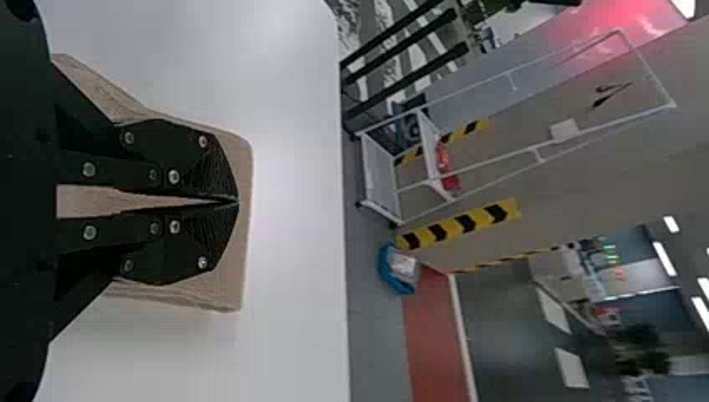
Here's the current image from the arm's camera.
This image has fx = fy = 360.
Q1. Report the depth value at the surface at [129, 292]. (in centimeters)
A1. Approximately 28.3 cm

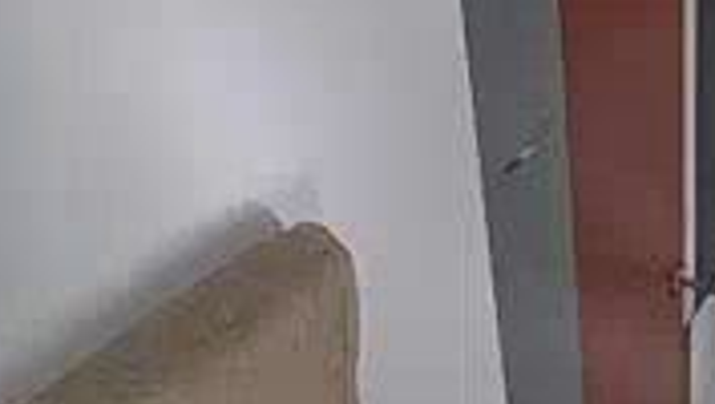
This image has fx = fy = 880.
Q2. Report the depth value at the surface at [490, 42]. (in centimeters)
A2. Approximately 210.4 cm

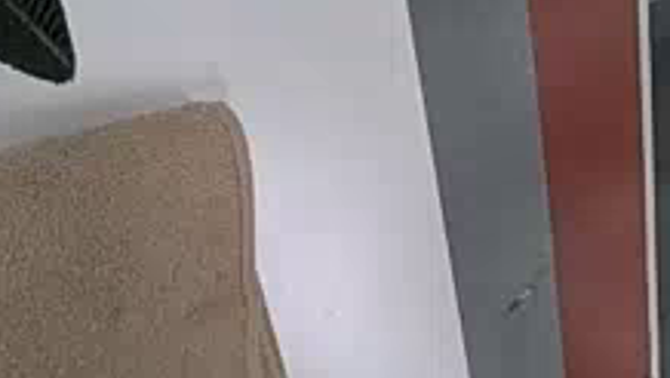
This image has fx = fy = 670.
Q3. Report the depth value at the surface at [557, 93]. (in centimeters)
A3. Approximately 229.6 cm

